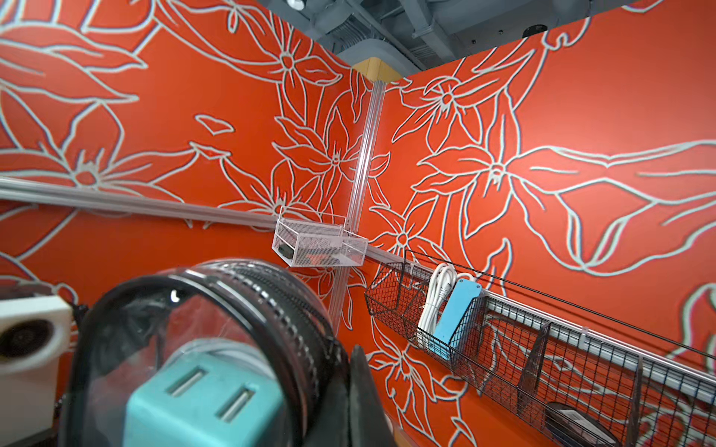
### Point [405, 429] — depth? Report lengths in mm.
692 mm

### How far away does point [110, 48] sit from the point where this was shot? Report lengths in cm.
47.6 cm

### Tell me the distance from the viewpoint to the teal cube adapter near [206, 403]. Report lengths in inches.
3.3 in

